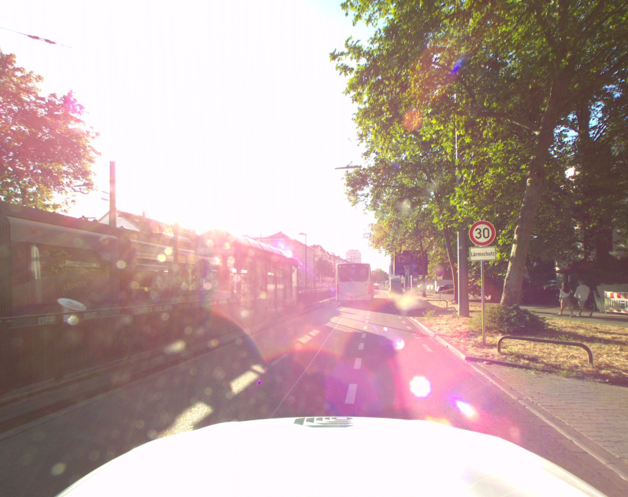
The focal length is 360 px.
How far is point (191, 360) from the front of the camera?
6.92 meters

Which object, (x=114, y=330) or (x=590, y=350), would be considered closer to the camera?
(x=114, y=330)

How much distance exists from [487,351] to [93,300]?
366 inches

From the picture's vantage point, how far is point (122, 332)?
6176 mm

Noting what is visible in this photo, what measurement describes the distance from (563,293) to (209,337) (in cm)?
1555

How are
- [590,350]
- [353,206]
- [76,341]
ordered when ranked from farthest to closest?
[353,206], [590,350], [76,341]

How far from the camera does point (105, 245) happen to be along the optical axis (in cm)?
953

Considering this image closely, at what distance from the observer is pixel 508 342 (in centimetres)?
820

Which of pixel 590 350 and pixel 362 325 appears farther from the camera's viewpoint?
pixel 362 325

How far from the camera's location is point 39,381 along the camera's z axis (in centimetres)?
467

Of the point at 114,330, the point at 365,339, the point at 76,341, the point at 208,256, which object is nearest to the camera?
the point at 76,341

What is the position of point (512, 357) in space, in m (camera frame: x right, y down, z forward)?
(3.76, 2.03, 6.54)

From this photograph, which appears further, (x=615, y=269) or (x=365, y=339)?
(x=615, y=269)

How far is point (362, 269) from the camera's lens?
24958mm

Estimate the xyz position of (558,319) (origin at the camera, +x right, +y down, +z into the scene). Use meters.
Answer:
(9.72, 2.78, 13.89)

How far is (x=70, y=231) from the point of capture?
8.49 meters

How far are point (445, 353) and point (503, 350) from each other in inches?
44.3

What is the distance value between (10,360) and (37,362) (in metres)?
0.32

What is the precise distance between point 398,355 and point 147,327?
16.9ft

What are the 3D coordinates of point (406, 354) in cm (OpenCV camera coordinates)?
(202, 229, 762)

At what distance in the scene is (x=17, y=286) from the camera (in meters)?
7.10

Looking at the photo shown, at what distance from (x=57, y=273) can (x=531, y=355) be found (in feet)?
32.7

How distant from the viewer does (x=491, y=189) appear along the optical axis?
34.7 feet
